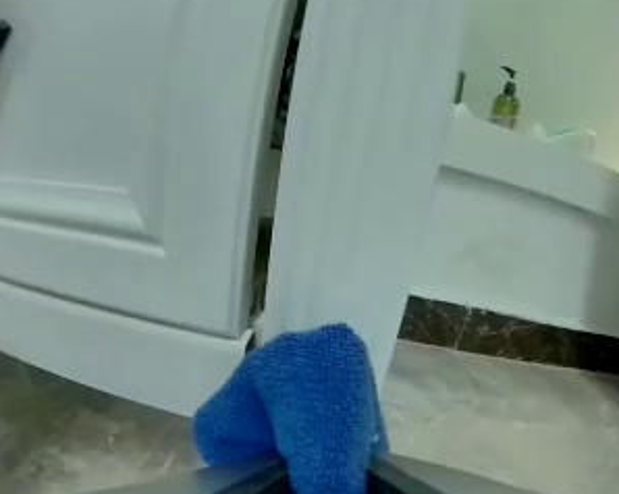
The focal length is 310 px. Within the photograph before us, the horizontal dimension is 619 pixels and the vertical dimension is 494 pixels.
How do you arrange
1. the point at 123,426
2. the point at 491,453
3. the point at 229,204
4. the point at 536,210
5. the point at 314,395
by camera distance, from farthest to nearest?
the point at 536,210
the point at 491,453
the point at 123,426
the point at 229,204
the point at 314,395

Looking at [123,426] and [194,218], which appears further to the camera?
[123,426]

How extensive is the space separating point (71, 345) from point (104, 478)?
21.4cm

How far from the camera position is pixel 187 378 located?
116 millimetres

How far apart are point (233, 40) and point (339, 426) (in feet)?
0.388

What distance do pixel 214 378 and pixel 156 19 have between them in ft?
0.439

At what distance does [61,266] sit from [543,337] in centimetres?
75.0

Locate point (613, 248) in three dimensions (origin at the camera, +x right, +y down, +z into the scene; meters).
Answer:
(0.623, -0.020, 0.486)

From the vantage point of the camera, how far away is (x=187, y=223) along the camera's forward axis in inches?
4.10

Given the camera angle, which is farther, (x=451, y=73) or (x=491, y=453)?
(x=491, y=453)

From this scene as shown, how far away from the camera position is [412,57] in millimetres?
83

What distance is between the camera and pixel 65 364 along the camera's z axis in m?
0.127

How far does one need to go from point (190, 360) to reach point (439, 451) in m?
0.383

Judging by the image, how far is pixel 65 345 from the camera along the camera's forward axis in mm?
124

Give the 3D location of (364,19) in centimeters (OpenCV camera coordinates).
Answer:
(1.5, -6.7, 8.3)

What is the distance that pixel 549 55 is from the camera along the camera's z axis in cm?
60.0

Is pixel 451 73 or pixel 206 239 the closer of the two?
pixel 451 73

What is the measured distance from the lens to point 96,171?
4.25 inches

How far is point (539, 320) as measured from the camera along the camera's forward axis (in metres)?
0.539

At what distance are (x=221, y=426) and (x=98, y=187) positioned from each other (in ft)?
0.323

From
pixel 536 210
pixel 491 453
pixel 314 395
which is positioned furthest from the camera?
pixel 536 210

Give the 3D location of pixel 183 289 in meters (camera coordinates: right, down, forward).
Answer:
(-0.045, 0.015, 0.109)

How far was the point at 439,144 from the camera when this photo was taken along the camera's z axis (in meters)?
0.087
